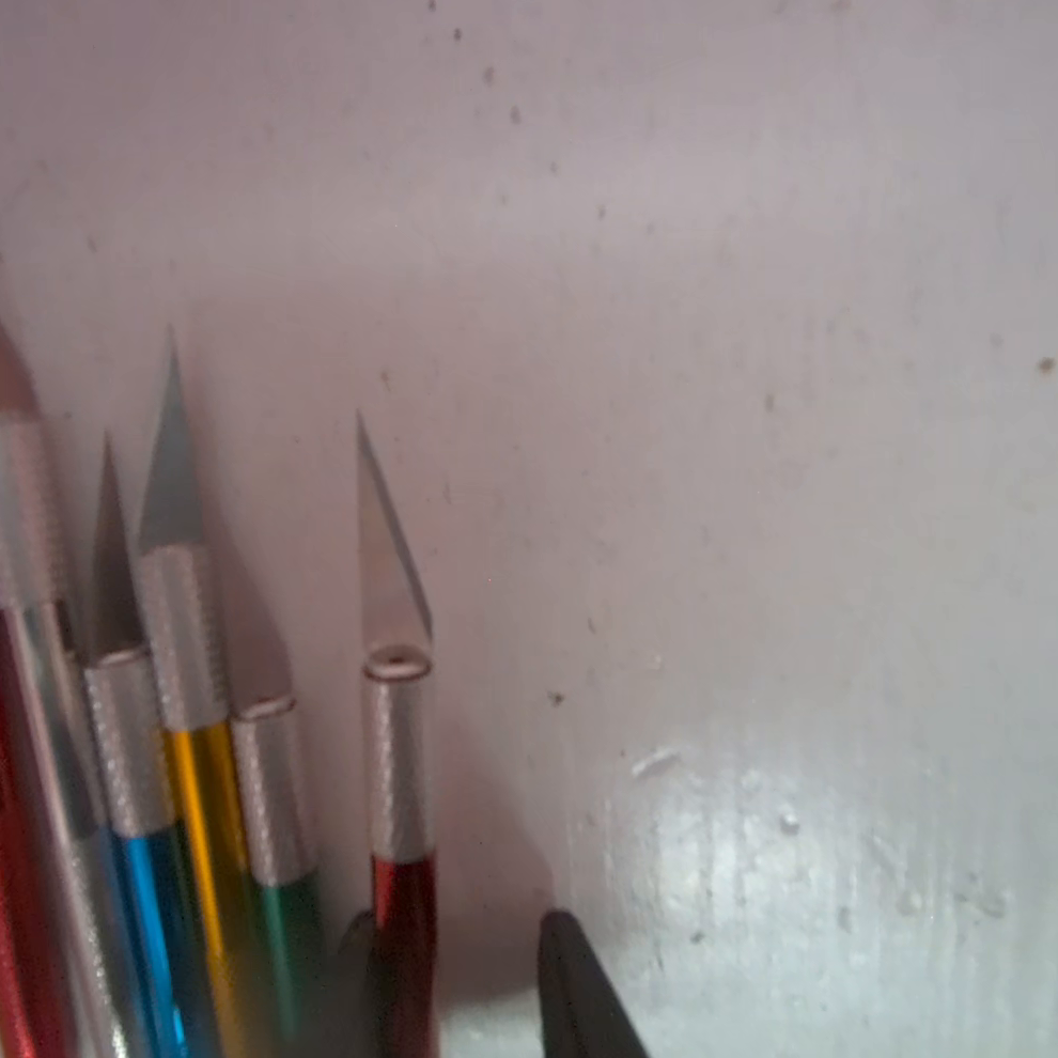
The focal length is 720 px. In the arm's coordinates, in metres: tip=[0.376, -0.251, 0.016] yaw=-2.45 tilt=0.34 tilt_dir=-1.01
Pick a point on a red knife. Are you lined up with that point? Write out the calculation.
Red knife: pixel (402, 921)
Spot straight below the gripper: (460, 947)
Gap right in the image ≈ -0.007 m
Gap up in the image ≈ 0.007 m
Image right, in the arm's axes = (cos(yaw), sin(yaw)) = (cos(-2.45), sin(-2.45)) = (-0.770, -0.638)
Image up, in the arm's axes = (-sin(yaw), cos(yaw)) = (0.638, -0.770)
Move = gap right × image right + gap up × image up = -0.007 × (-0.770, -0.638) + 0.007 × (0.638, -0.770) = (0.010, -0.001) m
New position = tip + move = (0.376, -0.251) + (0.010, -0.001) = (0.386, -0.252) m
Distance to move = √(0.010² + (-0.001)²) = 0.010 m
Lined up (within 0.02 m)? 0.010 < 0.02, so yes
